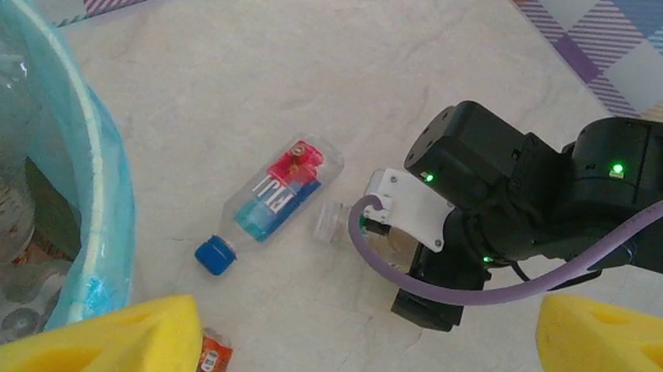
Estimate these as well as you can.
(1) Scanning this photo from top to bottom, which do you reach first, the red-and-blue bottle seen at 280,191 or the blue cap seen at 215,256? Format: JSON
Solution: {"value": "the red-and-blue bottle"}
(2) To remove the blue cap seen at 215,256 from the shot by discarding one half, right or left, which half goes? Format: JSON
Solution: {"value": "left"}
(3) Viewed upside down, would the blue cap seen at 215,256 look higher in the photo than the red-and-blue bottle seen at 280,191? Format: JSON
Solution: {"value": "yes"}
